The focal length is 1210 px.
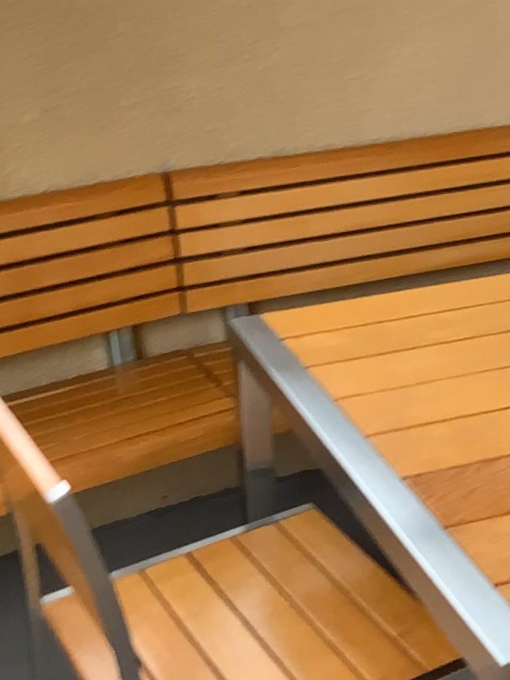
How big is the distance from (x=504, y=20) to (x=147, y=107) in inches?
33.5

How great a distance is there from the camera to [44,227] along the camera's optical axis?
2442 mm

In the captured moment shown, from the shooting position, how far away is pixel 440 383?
164cm

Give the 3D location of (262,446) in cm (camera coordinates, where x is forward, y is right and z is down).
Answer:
(195, 1, 17)

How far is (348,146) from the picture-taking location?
2.70 m

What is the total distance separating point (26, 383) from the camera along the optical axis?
2474 mm

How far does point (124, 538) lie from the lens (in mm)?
2653

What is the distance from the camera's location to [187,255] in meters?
2.58

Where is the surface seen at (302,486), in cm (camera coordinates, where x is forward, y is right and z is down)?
(259, 10, 31)

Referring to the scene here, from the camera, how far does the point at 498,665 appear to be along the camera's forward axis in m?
1.13

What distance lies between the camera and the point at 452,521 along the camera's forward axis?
4.33 feet

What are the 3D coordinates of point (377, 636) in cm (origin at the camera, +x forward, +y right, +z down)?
(159, 16, 38)

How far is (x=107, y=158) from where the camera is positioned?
2529mm
